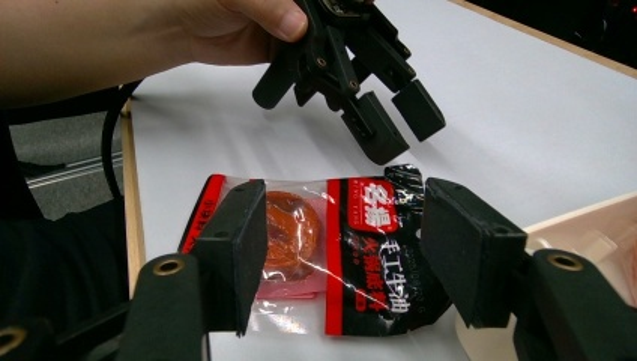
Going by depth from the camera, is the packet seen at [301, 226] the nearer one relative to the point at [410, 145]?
Yes
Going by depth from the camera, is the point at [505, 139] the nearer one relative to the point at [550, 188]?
No
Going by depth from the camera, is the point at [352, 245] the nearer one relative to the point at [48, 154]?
Yes
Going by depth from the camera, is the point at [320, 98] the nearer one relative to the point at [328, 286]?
No
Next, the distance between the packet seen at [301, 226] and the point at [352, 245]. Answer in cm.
Approximately 3.3 cm
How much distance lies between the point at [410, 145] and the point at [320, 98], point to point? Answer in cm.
Approximately 10.7 cm
